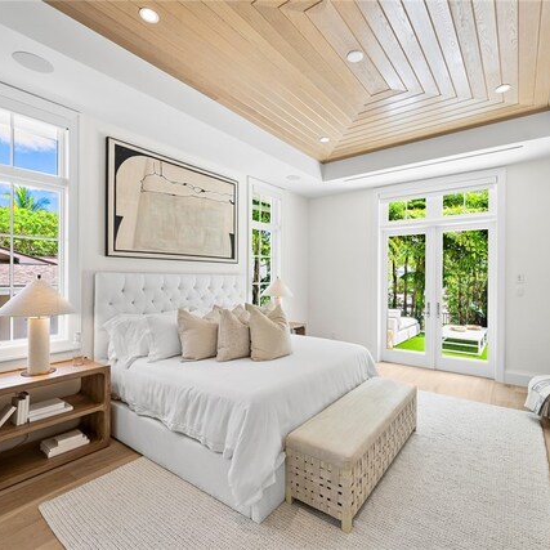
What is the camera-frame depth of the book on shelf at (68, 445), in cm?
229.3
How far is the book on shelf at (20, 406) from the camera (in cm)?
209.2
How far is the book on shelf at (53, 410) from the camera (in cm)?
222.5
